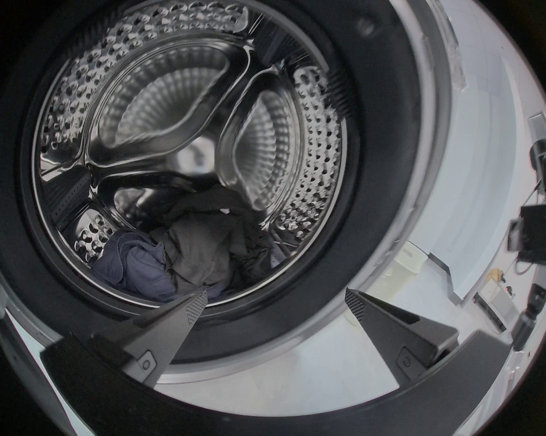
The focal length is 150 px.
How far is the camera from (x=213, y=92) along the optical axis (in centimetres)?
20.4

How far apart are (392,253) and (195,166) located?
0.355m

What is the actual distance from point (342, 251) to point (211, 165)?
27.0cm

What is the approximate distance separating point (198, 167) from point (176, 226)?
0.435 ft

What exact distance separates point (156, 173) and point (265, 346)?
338mm

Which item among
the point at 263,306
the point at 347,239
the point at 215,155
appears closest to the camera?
the point at 347,239

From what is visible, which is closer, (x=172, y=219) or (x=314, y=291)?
(x=314, y=291)

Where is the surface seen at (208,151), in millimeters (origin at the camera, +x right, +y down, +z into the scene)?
(-124, -126, 255)

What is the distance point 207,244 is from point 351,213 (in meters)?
0.177

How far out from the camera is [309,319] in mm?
140

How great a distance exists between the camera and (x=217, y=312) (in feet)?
0.547

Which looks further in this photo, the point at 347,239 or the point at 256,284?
the point at 256,284

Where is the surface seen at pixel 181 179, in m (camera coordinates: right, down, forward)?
(-0.182, -0.075, 0.263)

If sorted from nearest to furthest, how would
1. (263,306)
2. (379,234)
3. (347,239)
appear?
(379,234) → (347,239) → (263,306)

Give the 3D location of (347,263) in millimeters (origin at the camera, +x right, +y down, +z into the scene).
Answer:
(75, 47, 135)

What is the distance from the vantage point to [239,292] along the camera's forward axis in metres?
0.188

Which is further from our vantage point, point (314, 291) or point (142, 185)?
point (142, 185)

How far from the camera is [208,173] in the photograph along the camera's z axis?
0.905 ft

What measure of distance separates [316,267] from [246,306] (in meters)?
0.105

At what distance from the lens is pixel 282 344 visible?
0.460ft

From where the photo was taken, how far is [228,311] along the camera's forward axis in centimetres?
16.9

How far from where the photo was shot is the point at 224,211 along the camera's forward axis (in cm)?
23.7

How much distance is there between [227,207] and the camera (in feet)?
0.783
